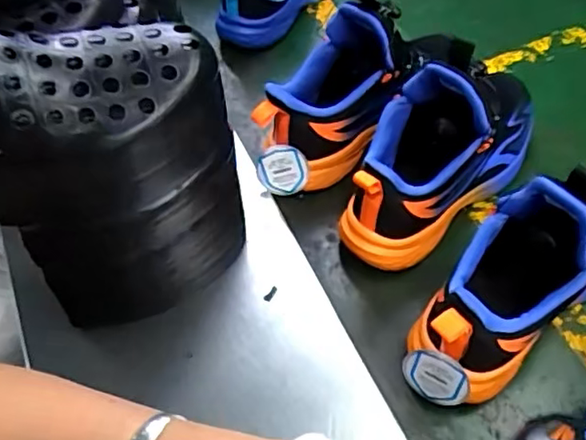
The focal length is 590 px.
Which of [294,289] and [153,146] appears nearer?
[153,146]

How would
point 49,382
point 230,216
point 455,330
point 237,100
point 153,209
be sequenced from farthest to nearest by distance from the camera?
point 237,100
point 230,216
point 153,209
point 455,330
point 49,382

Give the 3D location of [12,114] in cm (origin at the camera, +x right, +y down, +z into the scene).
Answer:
(-15.6, -5.8, 32.9)

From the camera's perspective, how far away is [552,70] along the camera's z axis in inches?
25.55

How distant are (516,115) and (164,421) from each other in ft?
1.375

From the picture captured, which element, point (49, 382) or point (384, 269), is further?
point (384, 269)

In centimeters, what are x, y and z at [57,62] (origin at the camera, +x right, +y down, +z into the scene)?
(-13.8, -9.2, 34.7)

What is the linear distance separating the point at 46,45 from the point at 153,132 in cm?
7.9

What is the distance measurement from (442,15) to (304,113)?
1.046ft

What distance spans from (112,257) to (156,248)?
31 mm

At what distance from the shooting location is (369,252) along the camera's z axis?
1.615 feet

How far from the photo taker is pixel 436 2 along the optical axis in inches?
28.34

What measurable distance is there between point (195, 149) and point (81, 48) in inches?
3.58

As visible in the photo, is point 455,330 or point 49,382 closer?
point 49,382

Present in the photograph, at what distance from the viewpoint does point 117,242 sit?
16.24 inches

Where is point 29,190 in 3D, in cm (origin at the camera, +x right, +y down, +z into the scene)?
(-16.2, -1.8, 36.6)

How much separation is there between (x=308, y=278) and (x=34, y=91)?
256 mm

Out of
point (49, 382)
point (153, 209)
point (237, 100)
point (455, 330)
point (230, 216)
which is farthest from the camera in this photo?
point (237, 100)

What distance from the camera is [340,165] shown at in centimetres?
55.2

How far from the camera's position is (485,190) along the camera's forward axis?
53.5cm

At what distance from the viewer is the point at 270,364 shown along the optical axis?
467mm

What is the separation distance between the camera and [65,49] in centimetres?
35.1

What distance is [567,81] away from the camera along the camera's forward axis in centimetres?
63.8
